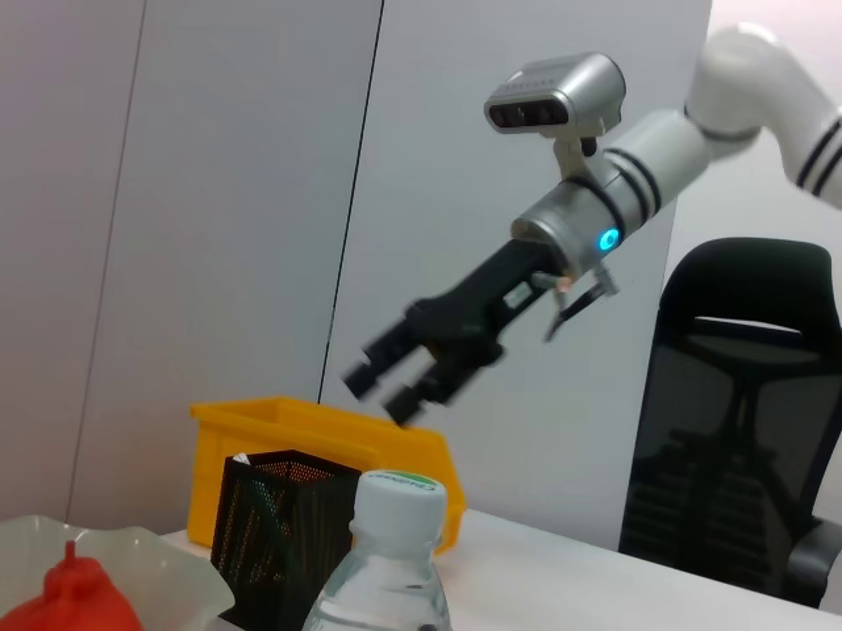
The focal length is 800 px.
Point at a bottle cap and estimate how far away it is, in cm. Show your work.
Location: (399, 506)
Edges: (355, 498), (444, 515)
Size in pixels = sqrt((444 - 355)**2 + (515 - 498)**2) = 91 px
Physical size ~ 3.1 cm
Distance from the camera = focal length * physical size / size in pixels = 800 * 3.1 / 91 = 27.3 cm
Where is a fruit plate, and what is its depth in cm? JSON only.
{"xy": [176, 592], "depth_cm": 49.4}
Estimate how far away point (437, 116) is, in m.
0.994
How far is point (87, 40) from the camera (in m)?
0.620
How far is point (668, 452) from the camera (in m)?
1.747
